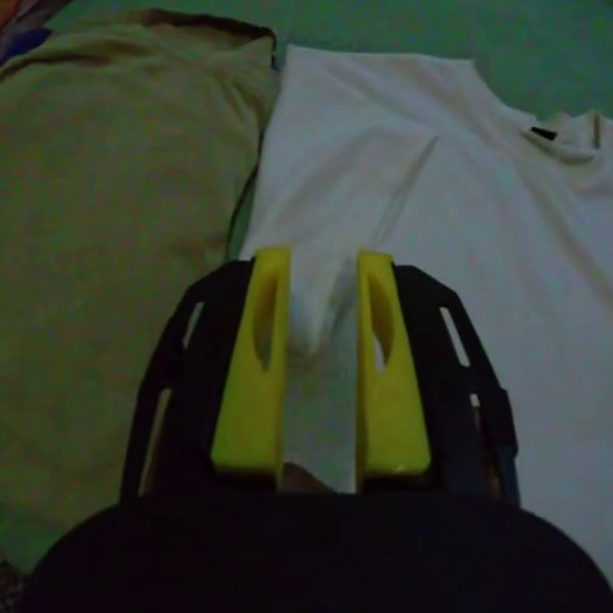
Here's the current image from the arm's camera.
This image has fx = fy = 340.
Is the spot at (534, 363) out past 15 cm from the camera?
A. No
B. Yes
B. Yes
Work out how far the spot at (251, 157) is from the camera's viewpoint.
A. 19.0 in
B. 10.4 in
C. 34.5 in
B. 10.4 in
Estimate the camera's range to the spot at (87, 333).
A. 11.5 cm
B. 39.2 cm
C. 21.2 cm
C. 21.2 cm
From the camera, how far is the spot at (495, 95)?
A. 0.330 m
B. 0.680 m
A. 0.330 m
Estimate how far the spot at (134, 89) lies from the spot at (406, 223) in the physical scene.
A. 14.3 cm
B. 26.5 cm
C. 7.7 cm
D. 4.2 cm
B. 26.5 cm
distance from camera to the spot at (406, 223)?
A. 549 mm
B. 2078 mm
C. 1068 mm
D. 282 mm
D. 282 mm
